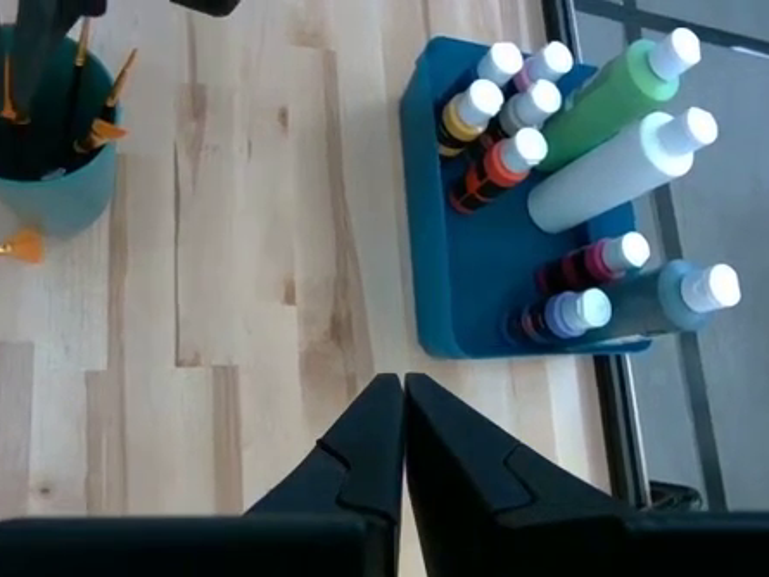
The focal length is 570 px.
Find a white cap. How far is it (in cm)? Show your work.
Pixel: (711, 285)
Edges: (705, 268), (714, 309)
Size in the image = √((714 − 705)² + (309 − 268)²) = 42 px
Physical size ≈ 2.6 cm
Depth = focal length × physical size / size in the image = 570 × 2.6 / 42 = 35.3 cm
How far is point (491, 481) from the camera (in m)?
0.064
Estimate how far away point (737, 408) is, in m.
1.718
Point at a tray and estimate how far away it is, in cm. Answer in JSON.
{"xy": [479, 251], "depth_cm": 49.0}
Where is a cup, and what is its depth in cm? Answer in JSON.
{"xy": [11, 156], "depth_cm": 32.7}
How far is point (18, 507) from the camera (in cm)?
34.0
